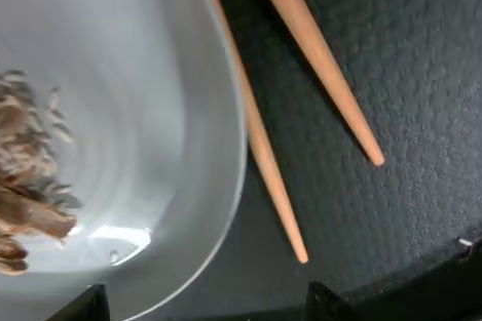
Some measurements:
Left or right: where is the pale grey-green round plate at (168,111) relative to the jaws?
left
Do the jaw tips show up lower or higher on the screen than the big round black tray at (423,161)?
lower
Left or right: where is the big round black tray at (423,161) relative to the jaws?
right
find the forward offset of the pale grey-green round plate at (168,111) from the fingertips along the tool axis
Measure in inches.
1.7
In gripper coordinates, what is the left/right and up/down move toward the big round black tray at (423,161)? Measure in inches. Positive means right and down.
3.3, -0.9
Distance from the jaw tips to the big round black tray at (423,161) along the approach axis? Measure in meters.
0.047
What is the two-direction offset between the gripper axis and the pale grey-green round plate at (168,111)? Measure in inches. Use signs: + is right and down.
-0.5, -1.7
